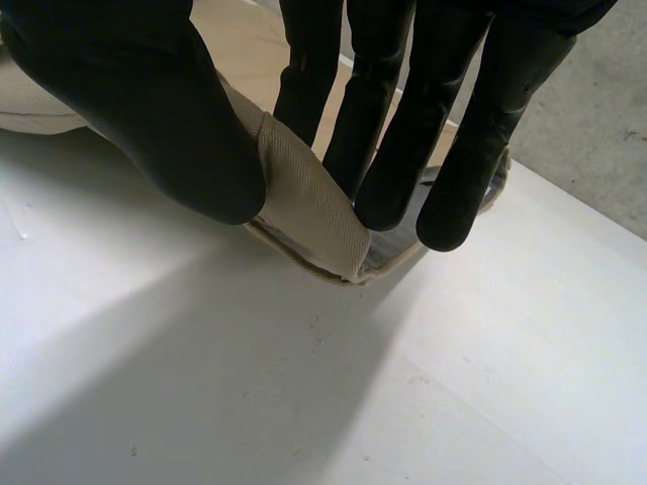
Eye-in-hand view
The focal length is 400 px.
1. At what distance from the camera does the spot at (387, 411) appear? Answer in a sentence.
Measured from the camera, the spot at (387, 411) is 5.9in away.
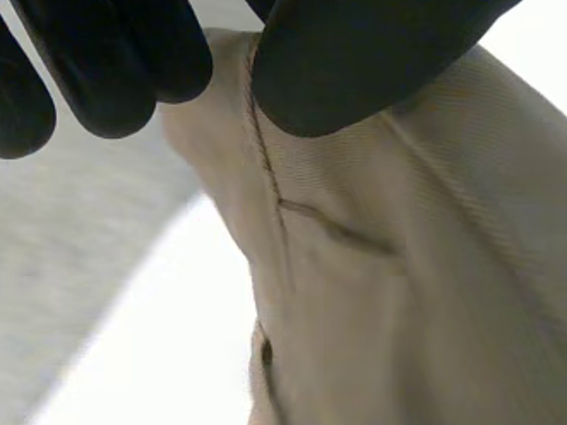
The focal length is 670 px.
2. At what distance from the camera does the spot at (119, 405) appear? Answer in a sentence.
Measured from the camera, the spot at (119, 405) is 22.9in away.
